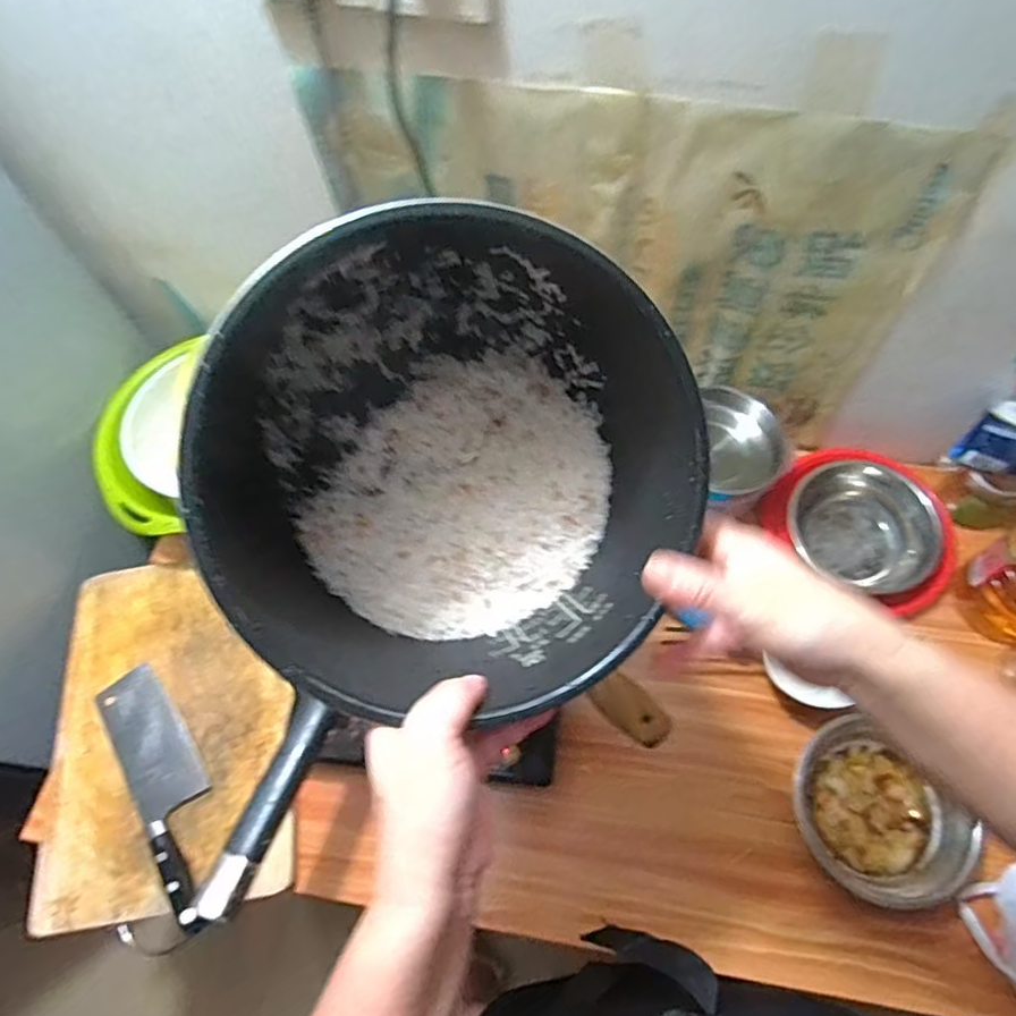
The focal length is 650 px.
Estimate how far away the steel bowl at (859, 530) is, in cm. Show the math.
Endpoints: (794, 490), (942, 560)
True span ≈ 19.5 cm
Span in the image = sqrt((942 - 794)^2 + (560 - 490)^2) = 164 px
Depth = focal length * true span / span in the image = 650 * 19.5 / 164 = 77.3 cm
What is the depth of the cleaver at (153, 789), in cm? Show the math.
Endpoints: (138, 665), (190, 935)
True span ≈ 28.5 cm
Span in the image = sqrt((190 - 138)^2 + (935 - 665)^2) = 275 px
Depth = focal length * true span / span in the image = 650 * 28.5 / 275 = 67.4 cm
